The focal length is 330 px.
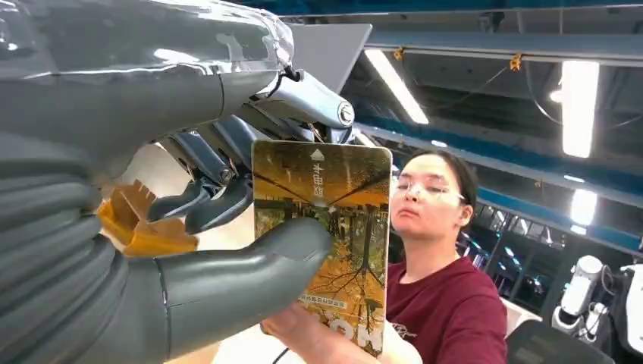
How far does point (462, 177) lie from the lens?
2.270 ft

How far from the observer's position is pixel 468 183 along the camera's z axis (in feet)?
2.271

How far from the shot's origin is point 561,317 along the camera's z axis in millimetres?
1521

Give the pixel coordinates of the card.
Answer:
(330, 227)
